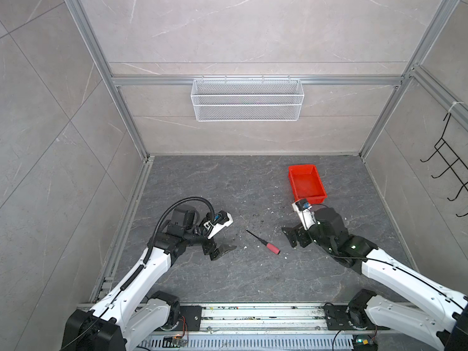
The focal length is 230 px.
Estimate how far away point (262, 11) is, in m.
0.762
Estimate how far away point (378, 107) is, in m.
1.058
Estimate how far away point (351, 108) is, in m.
1.063
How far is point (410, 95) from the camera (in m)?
0.946
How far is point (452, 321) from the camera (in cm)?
41.6
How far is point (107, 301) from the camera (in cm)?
43.6
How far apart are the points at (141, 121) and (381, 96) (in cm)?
111.4
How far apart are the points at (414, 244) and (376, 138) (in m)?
0.525
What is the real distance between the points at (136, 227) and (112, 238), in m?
0.122
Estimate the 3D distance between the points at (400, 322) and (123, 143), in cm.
117.1
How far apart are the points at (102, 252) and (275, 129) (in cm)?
93.1
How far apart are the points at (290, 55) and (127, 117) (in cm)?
76.4
